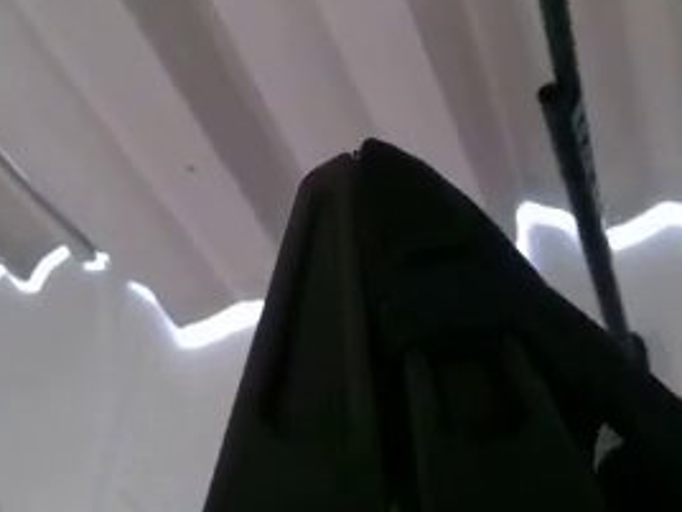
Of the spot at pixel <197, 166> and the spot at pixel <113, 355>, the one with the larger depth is the spot at pixel <113, 355>.
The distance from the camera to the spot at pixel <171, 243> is 1.6 m.
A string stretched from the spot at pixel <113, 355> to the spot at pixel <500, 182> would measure 0.8 m.
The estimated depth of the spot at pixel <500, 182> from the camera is 1.4 m.
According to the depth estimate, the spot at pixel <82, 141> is 1.4 m from the camera.
